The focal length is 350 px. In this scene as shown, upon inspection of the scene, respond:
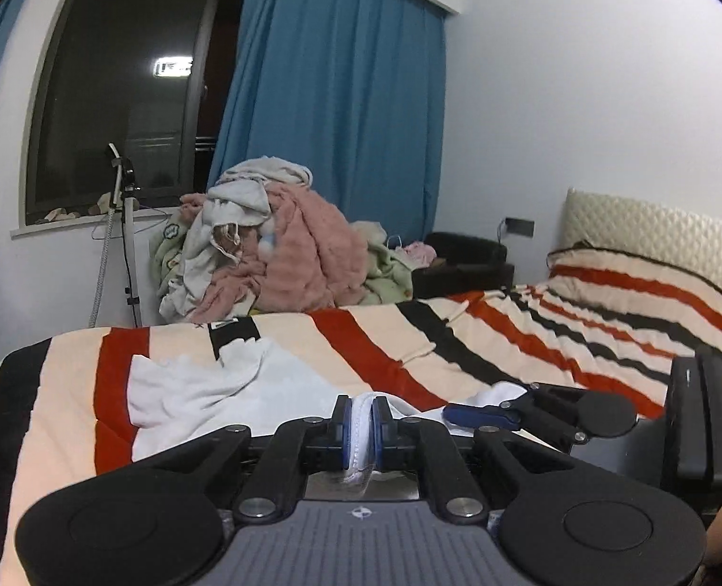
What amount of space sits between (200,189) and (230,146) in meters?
0.30

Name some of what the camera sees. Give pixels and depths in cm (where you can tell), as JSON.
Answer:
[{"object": "dark window", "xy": [122, 94]}, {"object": "blue curtain", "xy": [340, 117], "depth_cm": 182.8}, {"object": "white cotton shirt", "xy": [245, 392], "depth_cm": 44.5}]

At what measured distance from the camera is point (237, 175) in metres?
1.36

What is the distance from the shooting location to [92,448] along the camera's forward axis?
277mm

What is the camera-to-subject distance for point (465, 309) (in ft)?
2.89

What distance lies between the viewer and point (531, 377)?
1.946 ft

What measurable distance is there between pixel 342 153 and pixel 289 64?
23.72 inches

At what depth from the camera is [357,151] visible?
6.321 feet

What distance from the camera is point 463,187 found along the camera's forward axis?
211.8cm

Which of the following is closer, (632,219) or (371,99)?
(632,219)

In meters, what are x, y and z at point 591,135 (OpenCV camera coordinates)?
(1.130, -0.803, 1.347)

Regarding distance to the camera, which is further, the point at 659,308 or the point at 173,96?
the point at 173,96

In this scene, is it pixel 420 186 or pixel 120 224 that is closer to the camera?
pixel 120 224

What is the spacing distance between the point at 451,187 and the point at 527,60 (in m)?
1.00

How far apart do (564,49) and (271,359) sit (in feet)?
6.76

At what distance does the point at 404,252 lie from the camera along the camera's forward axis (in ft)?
6.25

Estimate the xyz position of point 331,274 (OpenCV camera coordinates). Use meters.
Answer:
(-0.110, -0.069, 1.338)

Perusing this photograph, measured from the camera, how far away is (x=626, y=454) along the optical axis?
0.515 ft
